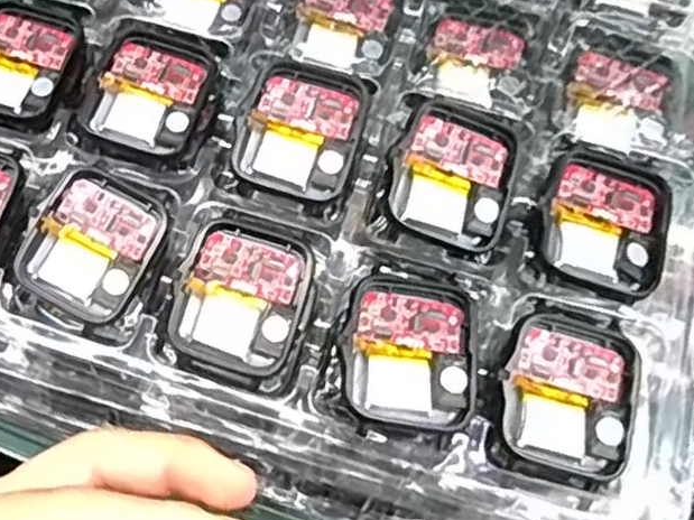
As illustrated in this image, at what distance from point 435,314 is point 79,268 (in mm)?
108

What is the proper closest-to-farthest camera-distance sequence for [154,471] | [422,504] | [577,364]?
[154,471] → [577,364] → [422,504]

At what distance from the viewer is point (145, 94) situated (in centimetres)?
24.3

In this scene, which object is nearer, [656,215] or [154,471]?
[154,471]

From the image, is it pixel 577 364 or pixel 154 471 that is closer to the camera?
pixel 154 471

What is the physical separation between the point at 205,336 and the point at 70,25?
12.1 centimetres

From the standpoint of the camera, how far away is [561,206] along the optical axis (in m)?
0.246

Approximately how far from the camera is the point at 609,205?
250 mm

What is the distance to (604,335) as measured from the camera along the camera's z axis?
23.6cm

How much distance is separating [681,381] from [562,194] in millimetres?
133

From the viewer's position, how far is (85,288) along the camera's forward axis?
22.3cm

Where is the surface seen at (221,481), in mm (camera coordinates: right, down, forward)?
(-35, 62, 209)

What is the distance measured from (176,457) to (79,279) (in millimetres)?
62

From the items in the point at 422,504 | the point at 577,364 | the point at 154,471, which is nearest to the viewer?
the point at 154,471

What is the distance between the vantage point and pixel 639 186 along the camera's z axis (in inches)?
9.98

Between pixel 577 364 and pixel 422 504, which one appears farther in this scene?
pixel 422 504

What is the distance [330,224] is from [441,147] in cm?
4.2

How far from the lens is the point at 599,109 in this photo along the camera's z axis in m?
0.274

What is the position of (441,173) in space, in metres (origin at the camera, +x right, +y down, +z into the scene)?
(0.028, -0.027, 0.242)

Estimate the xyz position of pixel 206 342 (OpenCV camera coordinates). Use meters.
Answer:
(-0.042, 0.025, 0.223)

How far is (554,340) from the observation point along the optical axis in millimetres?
233

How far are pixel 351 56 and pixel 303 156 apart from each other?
5.0 centimetres

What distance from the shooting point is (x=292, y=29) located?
0.879 feet
